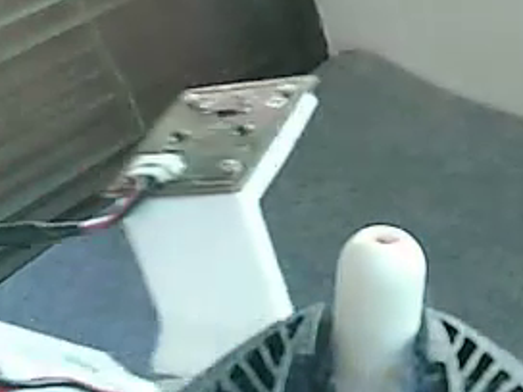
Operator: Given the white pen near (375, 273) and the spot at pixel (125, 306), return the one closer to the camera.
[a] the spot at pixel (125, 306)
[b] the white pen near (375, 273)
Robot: [b]
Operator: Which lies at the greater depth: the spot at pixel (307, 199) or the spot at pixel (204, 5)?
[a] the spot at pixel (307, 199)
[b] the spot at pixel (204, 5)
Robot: [b]
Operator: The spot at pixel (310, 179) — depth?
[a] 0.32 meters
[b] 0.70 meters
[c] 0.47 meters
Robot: [b]
